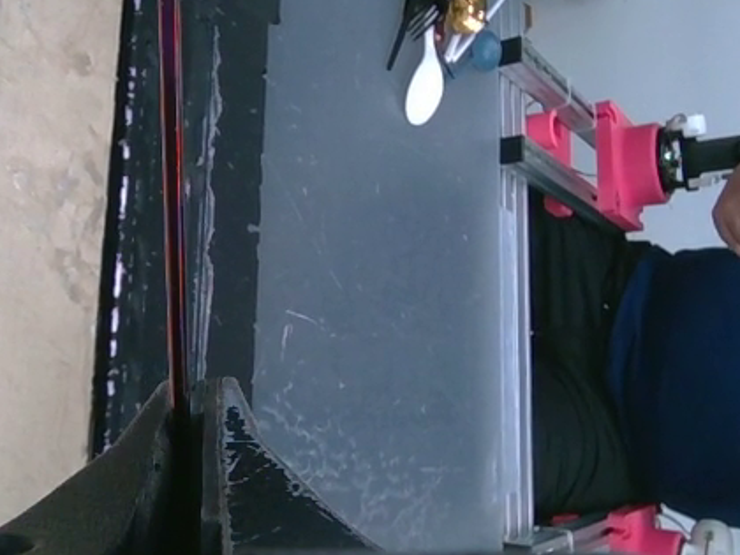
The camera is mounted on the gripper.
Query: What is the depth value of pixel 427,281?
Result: approximately 26.6 inches
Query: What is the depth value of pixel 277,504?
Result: approximately 3.5 inches
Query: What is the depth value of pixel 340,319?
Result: approximately 21.8 inches
